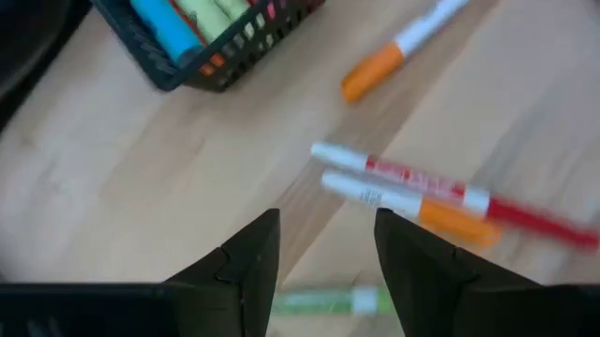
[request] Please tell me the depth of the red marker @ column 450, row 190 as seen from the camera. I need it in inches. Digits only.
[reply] 5.8
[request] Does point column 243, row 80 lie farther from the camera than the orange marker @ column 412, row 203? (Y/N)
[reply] Y.
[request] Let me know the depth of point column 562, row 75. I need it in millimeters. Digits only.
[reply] 150
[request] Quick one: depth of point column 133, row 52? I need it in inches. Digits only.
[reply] 5.5
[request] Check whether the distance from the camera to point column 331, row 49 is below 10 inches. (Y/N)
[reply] Y.
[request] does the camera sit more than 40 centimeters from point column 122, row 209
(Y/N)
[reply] N.
